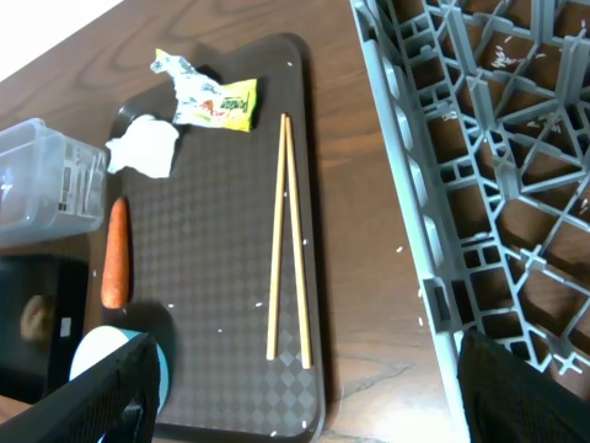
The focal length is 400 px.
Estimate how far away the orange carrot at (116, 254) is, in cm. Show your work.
Real size ≈ 13.5 cm
Opposite edges: (114, 308), (119, 199)
Size in the image = sqrt((119 - 114)^2 + (308 - 199)^2) = 109 px
Distance = focal length * real size / size in the image = 400 * 13.5 / 109 = 49.5 cm
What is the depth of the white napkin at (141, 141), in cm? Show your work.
Real size ≈ 6.8 cm
Opposite edges: (138, 170), (145, 115)
Size in the image = sqrt((145 - 138)^2 + (170 - 115)^2) = 55 px
Distance = focal length * real size / size in the image = 400 * 6.8 / 55 = 49.5 cm
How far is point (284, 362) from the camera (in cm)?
36.5
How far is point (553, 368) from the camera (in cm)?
26.6
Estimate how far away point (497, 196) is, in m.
0.29
